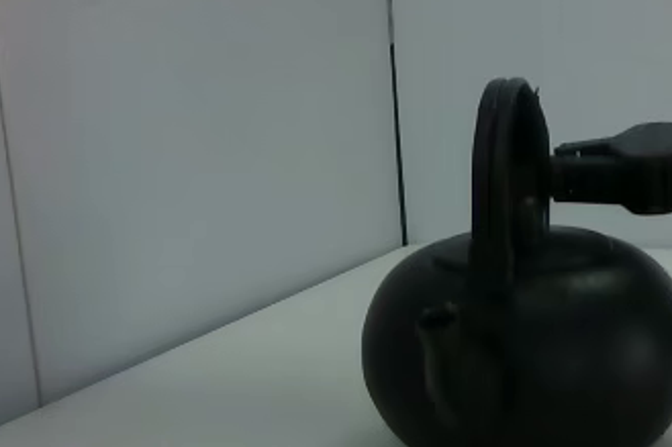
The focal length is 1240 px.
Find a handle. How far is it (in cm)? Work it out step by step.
Pixel: (509, 150)
Opposite edges: (508, 289), (513, 81)
Span in the image = sqrt((513 - 508)**2 + (289 - 81)**2) = 208 px
Real span ~ 8.2 cm
Distance = focal length * real span / span in the image = 1240 * 8.2 / 208 = 48.9 cm
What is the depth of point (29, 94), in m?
0.655
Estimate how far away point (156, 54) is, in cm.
73.2
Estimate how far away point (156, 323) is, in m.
0.750
